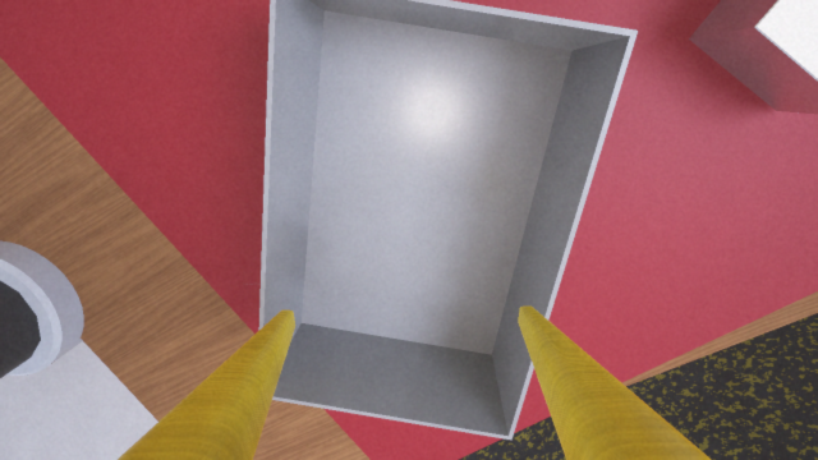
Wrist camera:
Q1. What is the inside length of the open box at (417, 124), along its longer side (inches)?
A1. 7.1

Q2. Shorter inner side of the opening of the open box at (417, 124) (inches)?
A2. 4.9

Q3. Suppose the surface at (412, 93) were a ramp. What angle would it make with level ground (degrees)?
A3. 0

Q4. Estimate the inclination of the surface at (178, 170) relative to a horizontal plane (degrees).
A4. 0

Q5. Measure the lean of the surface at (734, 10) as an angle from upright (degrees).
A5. 0

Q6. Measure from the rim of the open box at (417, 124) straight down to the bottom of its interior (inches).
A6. 2.6

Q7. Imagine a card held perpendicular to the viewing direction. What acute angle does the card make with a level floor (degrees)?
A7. 20

